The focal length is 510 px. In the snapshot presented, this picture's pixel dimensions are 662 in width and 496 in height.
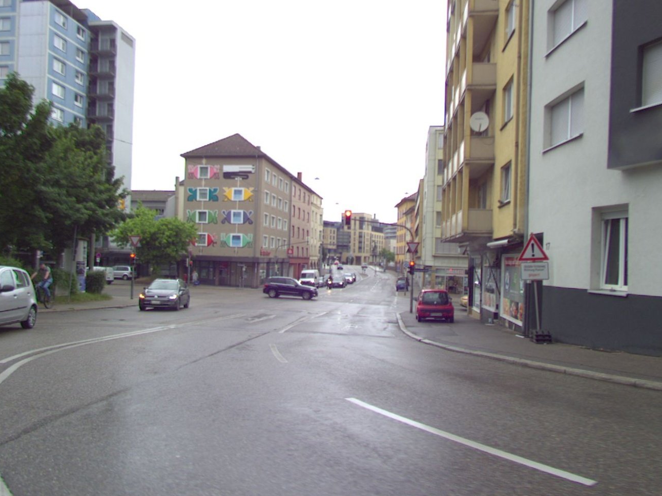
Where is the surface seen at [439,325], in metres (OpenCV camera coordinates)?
(4.67, 3.25, 22.34)

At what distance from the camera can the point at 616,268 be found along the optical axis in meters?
12.9

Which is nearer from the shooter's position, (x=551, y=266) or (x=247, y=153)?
(x=551, y=266)

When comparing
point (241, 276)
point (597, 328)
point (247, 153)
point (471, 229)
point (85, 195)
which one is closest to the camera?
point (597, 328)

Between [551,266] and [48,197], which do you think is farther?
[48,197]

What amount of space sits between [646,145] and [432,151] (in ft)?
166

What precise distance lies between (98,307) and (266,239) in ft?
139

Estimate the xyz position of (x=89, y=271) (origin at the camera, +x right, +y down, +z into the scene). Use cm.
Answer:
(-1521, 145, 3152)

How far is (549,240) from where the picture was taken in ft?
53.5

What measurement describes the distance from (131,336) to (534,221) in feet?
40.3

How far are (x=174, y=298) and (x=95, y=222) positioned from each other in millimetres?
7819

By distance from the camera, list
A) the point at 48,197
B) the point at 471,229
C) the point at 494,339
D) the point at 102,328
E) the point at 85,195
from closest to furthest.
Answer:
the point at 102,328 → the point at 494,339 → the point at 471,229 → the point at 48,197 → the point at 85,195

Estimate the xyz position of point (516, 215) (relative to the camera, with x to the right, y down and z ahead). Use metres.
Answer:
(6.04, -1.03, 16.96)

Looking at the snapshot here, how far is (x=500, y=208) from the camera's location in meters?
19.8

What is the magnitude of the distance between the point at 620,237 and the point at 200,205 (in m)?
55.8

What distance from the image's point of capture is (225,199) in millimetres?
62767

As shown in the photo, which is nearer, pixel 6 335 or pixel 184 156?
pixel 6 335

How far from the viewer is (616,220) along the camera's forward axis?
1277cm

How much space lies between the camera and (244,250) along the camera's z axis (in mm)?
62342

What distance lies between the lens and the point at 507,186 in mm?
19696

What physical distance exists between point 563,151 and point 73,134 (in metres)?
28.1

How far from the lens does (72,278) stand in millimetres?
26441

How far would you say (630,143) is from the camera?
445 inches
